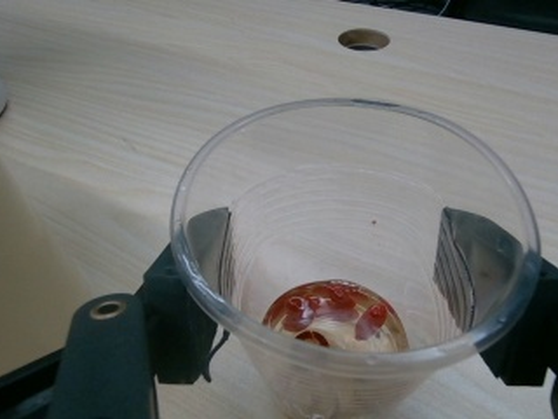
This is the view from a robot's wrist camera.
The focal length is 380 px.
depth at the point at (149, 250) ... 8 in
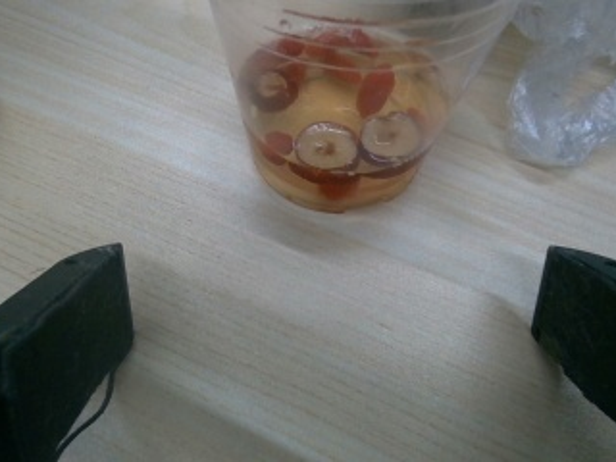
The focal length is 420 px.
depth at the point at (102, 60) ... 5 in
